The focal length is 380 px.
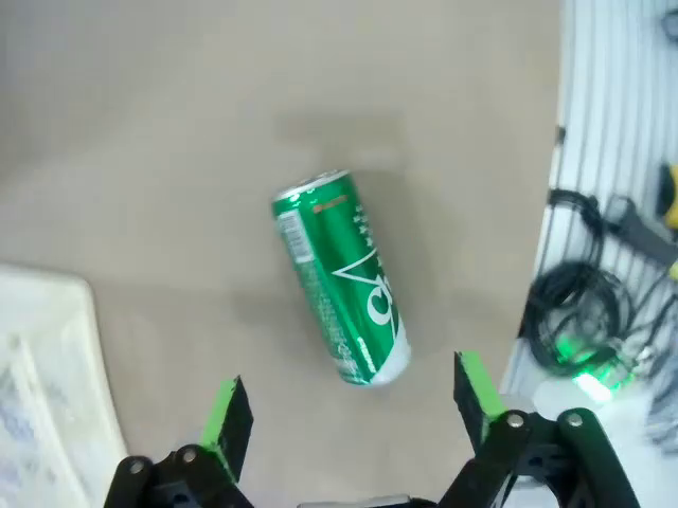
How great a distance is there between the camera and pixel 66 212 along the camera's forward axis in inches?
9.09

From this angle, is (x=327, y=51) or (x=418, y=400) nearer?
(x=327, y=51)

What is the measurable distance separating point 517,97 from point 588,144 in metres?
0.244

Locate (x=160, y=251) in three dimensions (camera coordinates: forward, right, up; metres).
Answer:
(0.245, -0.118, 0.007)

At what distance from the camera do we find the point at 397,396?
0.944ft

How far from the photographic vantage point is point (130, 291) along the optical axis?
249 millimetres

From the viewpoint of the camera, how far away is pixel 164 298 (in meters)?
0.253

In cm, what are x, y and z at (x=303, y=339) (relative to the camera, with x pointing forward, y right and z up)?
(26.9, -2.1, -5.5)

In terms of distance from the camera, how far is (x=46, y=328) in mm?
244

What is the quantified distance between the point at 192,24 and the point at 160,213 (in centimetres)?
13.0

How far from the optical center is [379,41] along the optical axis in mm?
225

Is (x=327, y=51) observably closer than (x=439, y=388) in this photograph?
Yes

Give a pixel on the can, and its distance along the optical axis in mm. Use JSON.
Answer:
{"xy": [341, 292], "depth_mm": 222}

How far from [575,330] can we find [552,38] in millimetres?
367

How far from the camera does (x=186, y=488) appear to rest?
0.274ft

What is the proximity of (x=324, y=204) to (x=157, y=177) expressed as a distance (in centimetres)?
11.6

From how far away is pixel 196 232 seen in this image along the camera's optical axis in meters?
0.244
